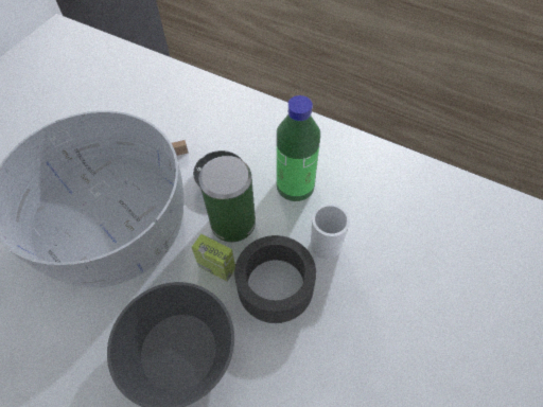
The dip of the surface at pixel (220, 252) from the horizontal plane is 1 degree.
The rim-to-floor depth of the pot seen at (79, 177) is 93 millimeters.
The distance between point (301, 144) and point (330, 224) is 125 millimeters.
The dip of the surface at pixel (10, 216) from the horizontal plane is 84 degrees.
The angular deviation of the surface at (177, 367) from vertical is 90 degrees.
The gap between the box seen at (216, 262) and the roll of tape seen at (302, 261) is 9 millimeters.
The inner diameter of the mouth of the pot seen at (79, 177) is 237 millimeters.
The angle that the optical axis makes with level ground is 58 degrees.
